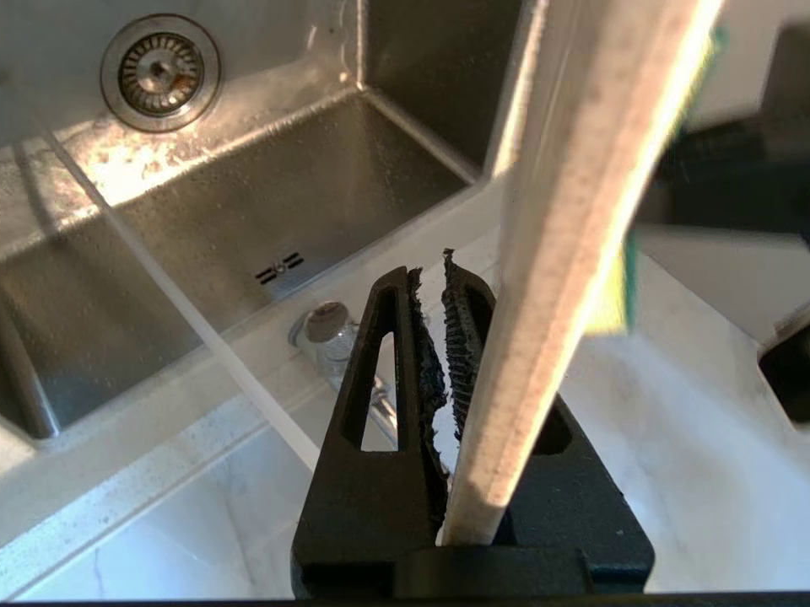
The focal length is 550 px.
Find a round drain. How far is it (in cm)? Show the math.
Position in the image: (159, 61)
Edges: (101, 73), (218, 73)
Size in the image = 218 − 101 = 117 px
Actual size ≈ 11.1 cm
Distance = focal length × actual size / size in the image = 550 × 11.1 / 117 = 52.2 cm
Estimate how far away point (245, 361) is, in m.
0.53
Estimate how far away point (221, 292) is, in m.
0.53
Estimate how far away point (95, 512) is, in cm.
50.4
